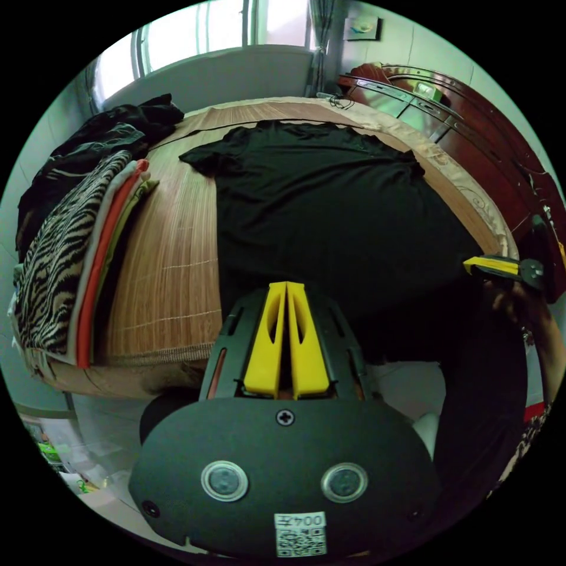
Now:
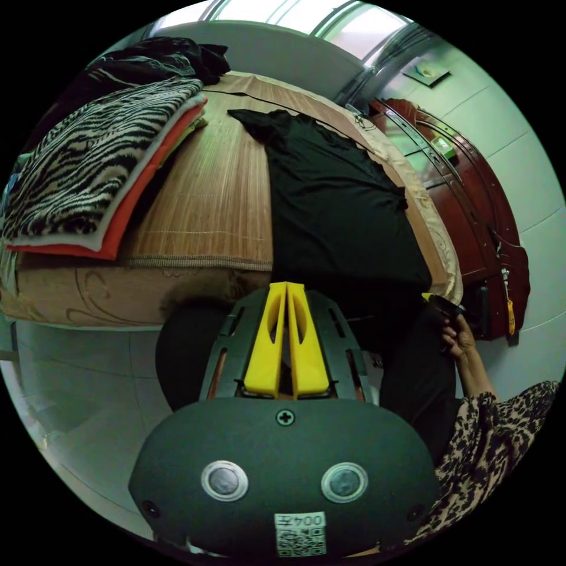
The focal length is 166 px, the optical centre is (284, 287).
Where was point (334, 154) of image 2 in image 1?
[308, 146]
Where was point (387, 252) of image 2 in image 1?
[417, 248]
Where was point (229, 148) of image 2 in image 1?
[175, 202]
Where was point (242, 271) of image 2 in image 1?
[190, 362]
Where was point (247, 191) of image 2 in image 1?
[190, 249]
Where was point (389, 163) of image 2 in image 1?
[384, 131]
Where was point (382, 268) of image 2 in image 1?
[414, 279]
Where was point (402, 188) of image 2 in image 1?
[410, 152]
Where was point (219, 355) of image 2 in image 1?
on the gripper
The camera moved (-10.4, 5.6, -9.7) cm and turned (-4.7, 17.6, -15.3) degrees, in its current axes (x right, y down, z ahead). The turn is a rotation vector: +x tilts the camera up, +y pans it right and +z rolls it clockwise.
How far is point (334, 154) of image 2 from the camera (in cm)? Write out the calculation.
In image 1: (308, 146)
Lens distortion: too large to triangulate
Estimated depth: about 43.4 cm
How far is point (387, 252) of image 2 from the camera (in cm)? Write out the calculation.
In image 1: (417, 248)
Lens distortion: too large to triangulate
Estimated depth: about 36.6 cm
